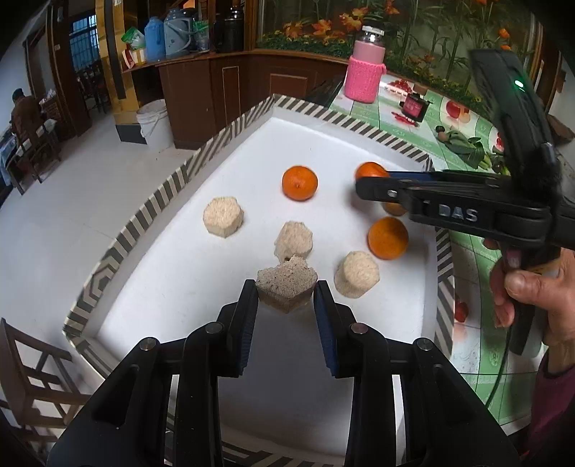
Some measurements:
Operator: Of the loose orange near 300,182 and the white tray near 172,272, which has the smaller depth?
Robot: Should be the white tray.
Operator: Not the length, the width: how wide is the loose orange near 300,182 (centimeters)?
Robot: 3.1 centimeters or so.
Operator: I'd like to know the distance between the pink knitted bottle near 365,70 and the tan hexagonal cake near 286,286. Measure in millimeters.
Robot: Roughly 474 millimeters in a straight line.
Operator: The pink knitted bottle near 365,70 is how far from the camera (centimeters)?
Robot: It's 35.1 centimeters away.
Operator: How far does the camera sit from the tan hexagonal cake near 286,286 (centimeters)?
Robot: I'd say 11.6 centimeters.
